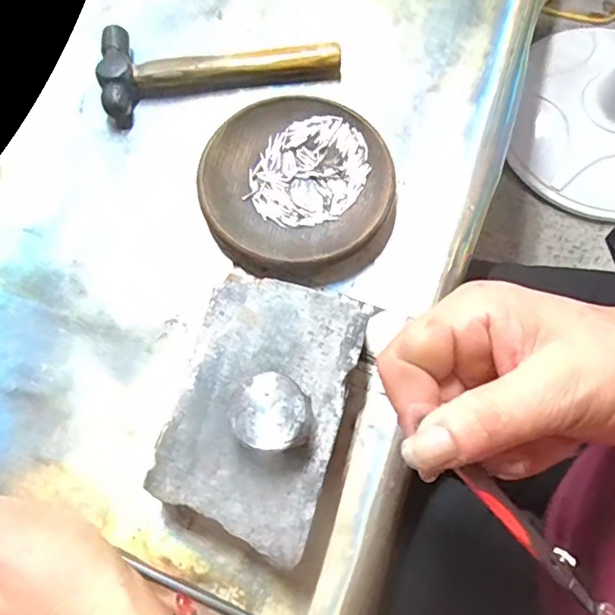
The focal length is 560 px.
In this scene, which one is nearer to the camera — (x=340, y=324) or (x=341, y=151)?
(x=340, y=324)

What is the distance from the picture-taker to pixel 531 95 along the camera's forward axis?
0.927 meters

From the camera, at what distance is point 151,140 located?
35.9 centimetres

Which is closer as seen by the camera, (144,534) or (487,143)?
(144,534)

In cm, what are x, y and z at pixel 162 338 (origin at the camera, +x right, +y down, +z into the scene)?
(-8.2, 1.7, 31.6)

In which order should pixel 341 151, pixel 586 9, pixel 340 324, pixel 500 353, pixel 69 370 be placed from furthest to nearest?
pixel 586 9, pixel 341 151, pixel 69 370, pixel 340 324, pixel 500 353

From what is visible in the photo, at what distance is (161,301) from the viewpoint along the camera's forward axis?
12.73 inches

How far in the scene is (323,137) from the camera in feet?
1.145

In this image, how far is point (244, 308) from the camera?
28.1cm

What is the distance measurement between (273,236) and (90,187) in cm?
12.2

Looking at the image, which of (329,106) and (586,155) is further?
(586,155)

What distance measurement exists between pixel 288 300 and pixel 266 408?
6.1 cm

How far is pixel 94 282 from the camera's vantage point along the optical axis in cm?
32.6

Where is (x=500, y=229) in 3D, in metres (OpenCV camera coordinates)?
(0.319, -0.129, 0.926)

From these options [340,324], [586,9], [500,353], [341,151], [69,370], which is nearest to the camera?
[500,353]

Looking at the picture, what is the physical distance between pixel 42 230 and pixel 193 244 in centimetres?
9.3

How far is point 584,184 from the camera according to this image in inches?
35.40

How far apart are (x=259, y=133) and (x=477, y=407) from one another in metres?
0.232

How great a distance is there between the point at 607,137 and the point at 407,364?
87.9 cm

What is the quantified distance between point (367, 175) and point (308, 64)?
8.5cm

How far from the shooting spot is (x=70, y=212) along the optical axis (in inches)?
13.50

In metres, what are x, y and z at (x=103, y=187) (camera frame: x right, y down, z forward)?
(-0.127, -0.074, 0.348)

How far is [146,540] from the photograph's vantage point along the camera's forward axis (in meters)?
0.284
